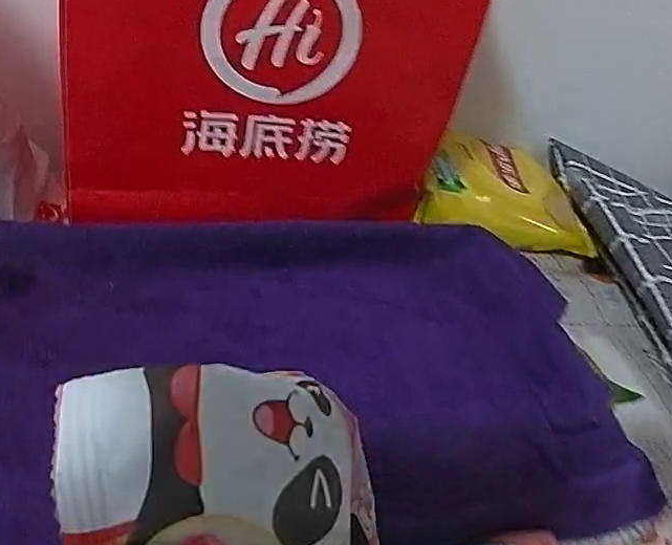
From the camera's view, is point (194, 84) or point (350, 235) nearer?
point (194, 84)

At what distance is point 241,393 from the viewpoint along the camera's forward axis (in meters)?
0.089

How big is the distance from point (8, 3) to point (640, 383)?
0.502 m

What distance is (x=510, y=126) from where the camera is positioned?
0.578 metres

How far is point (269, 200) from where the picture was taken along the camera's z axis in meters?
0.391

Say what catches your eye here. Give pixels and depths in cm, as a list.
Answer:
- purple towel (231, 311): 36.9 cm
- panda-print snack packet (220, 532): 7.6 cm

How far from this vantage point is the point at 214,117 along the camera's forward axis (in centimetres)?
34.8

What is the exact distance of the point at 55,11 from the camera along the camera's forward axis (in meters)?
0.378

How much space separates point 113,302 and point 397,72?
0.207 metres

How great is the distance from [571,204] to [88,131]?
39.8 cm

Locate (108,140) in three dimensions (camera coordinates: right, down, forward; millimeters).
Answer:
(-123, -76, 337)

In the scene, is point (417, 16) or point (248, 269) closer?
point (417, 16)

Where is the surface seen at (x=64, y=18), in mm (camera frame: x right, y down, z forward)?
(-128, -132, 285)

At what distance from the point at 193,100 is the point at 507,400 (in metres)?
0.245

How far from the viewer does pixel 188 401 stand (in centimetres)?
8.6

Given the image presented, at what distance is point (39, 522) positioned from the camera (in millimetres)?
217

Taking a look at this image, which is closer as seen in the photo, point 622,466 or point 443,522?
point 443,522

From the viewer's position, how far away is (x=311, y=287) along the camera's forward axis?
401 millimetres
